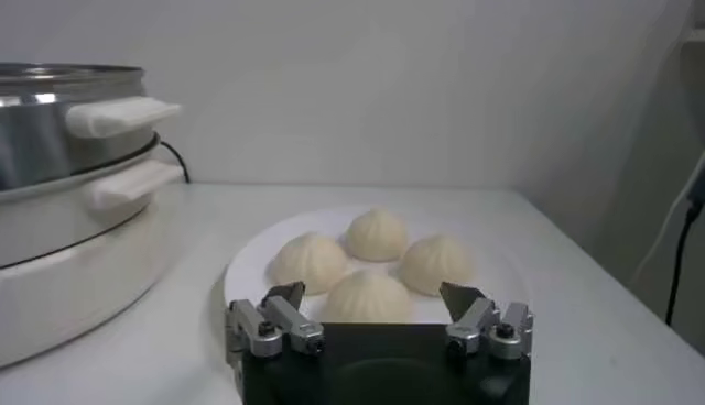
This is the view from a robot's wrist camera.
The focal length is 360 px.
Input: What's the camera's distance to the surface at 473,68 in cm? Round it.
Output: ~56 centimeters.
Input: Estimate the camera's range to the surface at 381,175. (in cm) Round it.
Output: ~63 centimeters.
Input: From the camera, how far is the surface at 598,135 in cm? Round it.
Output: ~59 centimeters.
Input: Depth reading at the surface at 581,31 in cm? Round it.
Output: ~53 centimeters.
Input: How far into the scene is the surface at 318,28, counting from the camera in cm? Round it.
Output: ~55 centimeters.
